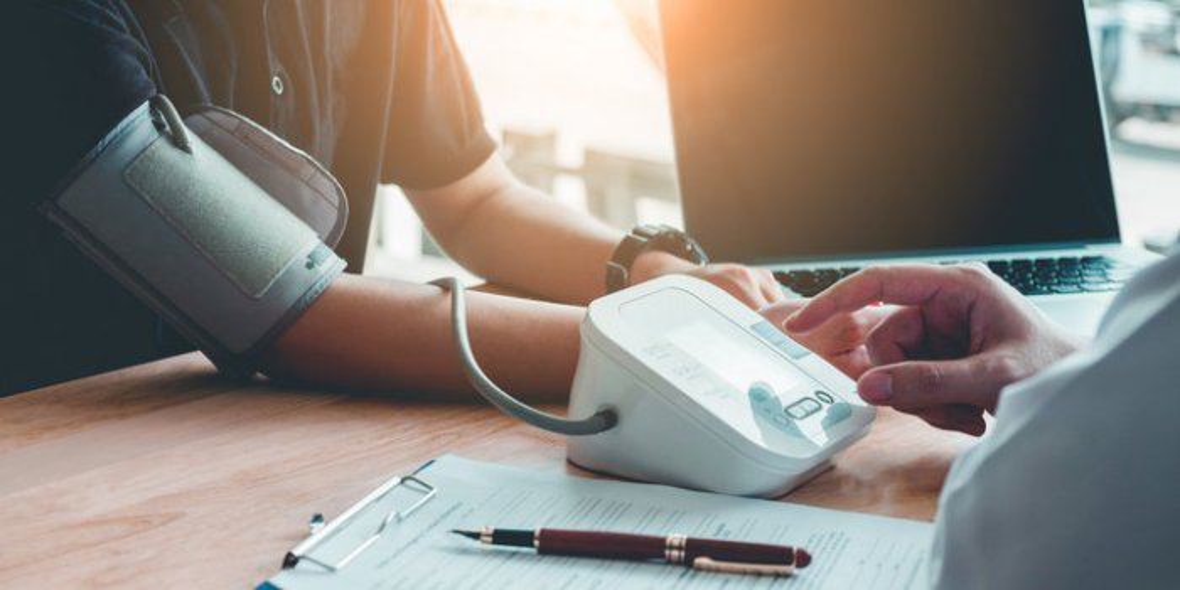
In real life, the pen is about 0.135 m long.
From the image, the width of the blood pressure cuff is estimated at 0.135 m.
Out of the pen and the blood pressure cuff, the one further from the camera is the blood pressure cuff.
